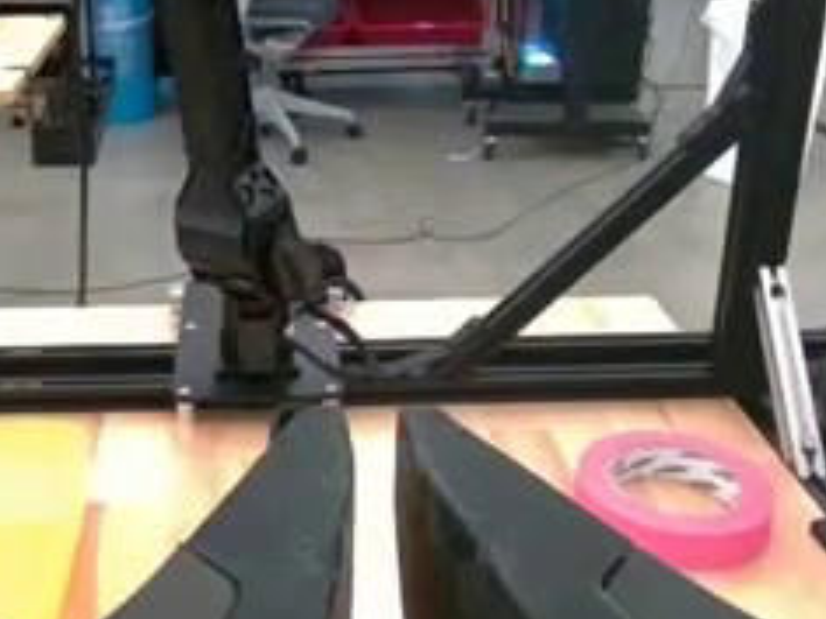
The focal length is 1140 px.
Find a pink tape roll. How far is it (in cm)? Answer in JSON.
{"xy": [698, 540], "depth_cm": 66.4}
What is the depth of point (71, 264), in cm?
309.9
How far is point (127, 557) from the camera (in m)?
0.684
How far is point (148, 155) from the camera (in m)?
3.900
